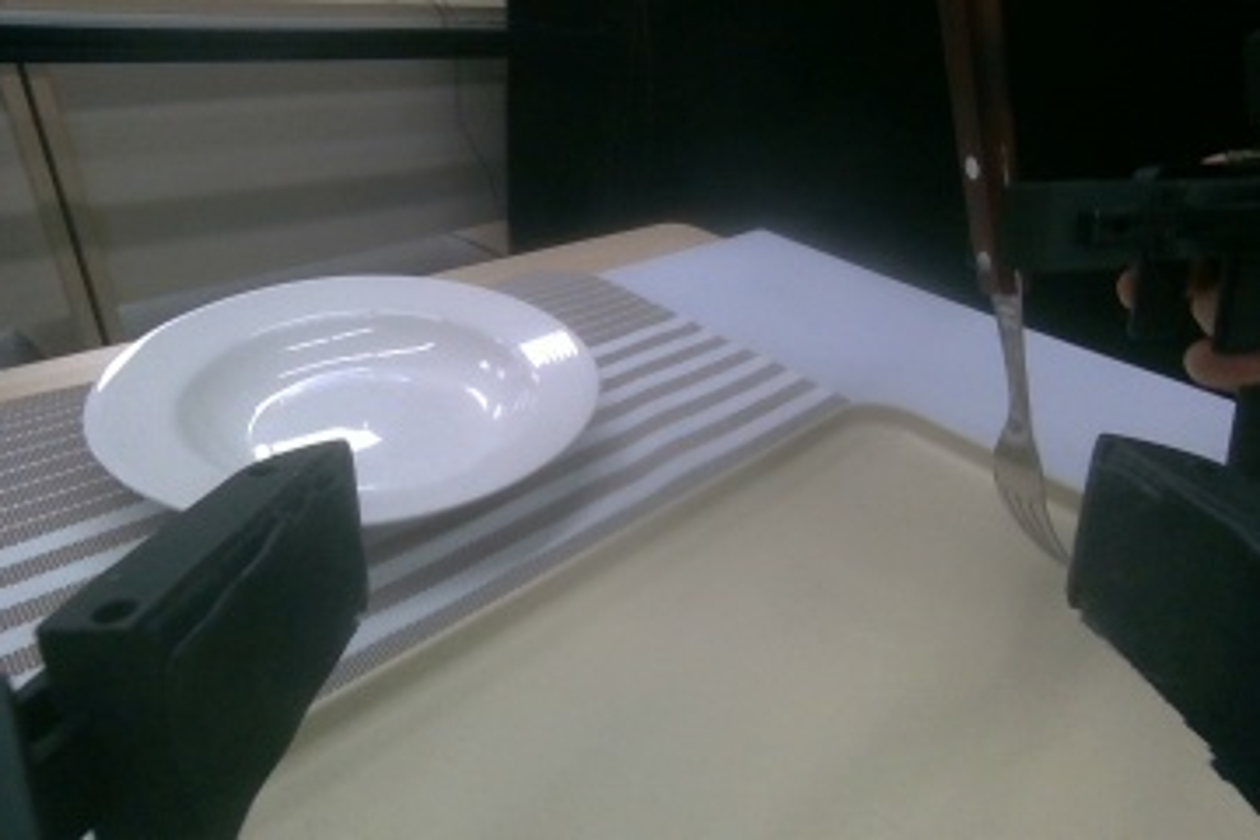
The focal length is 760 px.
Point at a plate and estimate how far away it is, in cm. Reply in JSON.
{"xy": [421, 369], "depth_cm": 39.9}
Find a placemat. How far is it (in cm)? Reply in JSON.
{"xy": [19, 519], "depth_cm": 28.9}
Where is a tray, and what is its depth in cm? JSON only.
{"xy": [806, 666], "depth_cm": 26.5}
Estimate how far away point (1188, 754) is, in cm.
25.0
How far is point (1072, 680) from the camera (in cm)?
27.2
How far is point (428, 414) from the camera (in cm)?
36.9
